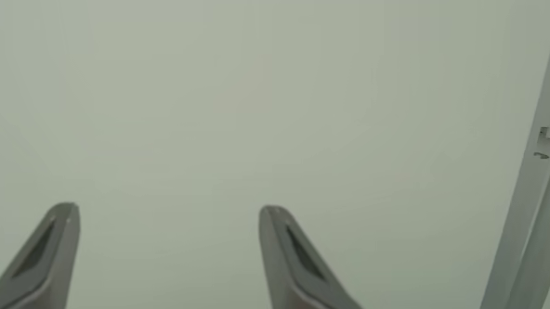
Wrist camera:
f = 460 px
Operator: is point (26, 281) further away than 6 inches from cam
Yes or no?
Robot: no
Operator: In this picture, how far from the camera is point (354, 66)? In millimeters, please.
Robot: around 603 millimeters
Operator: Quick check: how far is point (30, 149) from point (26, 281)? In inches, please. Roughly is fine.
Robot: around 26 inches
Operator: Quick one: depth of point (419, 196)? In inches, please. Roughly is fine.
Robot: around 25 inches
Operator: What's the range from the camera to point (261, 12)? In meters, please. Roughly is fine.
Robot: around 0.59 meters
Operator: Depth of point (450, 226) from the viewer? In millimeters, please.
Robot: around 656 millimeters
